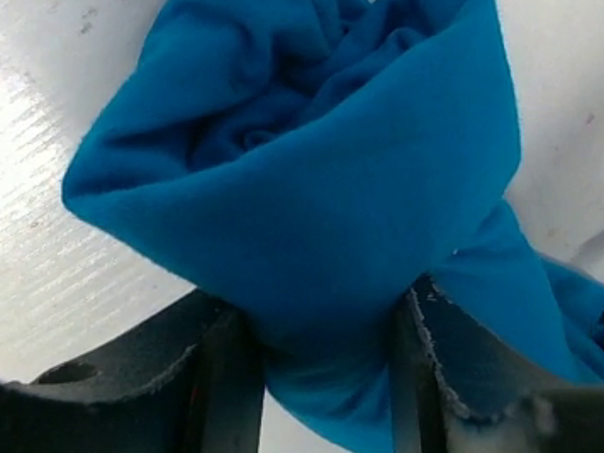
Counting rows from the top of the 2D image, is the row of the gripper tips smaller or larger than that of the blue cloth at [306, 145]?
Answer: larger
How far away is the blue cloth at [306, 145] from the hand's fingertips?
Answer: 4.9 cm
